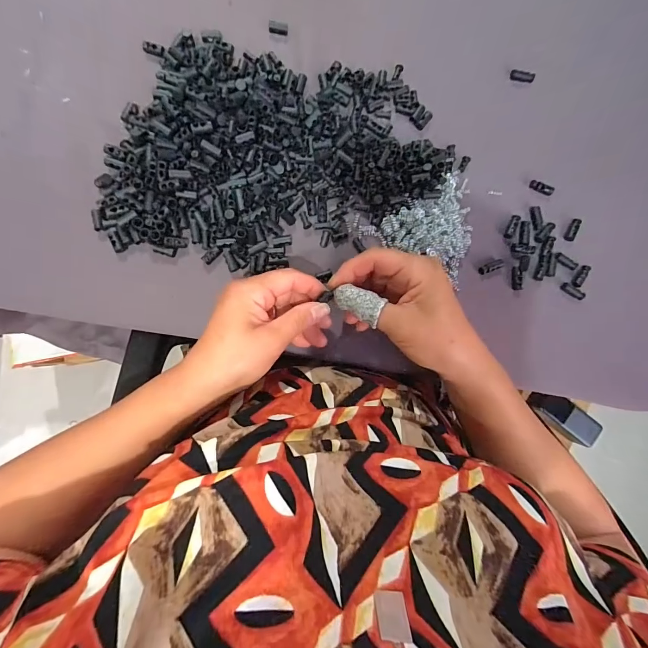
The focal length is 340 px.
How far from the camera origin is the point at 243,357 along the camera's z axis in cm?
24.4

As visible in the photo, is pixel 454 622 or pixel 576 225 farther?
pixel 576 225

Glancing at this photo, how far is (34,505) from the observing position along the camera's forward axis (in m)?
0.227

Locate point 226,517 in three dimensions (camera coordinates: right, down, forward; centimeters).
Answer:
(-5.1, 10.0, 17.4)

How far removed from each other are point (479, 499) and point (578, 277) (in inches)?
11.57

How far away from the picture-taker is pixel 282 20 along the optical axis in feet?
1.125

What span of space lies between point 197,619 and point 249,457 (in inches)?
2.79

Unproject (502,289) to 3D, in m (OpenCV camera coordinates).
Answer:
(0.193, -0.037, 0.362)

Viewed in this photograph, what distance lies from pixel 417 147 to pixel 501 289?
6.84 inches

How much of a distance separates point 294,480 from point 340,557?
48 mm

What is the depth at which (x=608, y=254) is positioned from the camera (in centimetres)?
54.4

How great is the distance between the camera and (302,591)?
16.8 centimetres

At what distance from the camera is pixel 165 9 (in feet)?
1.086

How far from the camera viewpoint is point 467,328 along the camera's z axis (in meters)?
0.256

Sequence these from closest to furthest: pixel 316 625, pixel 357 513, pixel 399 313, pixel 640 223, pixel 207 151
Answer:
pixel 316 625
pixel 357 513
pixel 399 313
pixel 207 151
pixel 640 223

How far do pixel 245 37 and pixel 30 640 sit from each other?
467mm

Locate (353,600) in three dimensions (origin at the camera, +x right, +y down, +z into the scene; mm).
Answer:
(15, 141, 171)

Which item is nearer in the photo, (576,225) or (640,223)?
(576,225)

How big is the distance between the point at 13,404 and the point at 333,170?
0.941 meters

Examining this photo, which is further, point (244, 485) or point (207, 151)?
point (207, 151)

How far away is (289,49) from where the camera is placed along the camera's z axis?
0.344m

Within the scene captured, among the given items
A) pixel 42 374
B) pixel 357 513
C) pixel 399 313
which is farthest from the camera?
pixel 42 374

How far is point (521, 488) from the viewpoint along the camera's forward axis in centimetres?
21.2
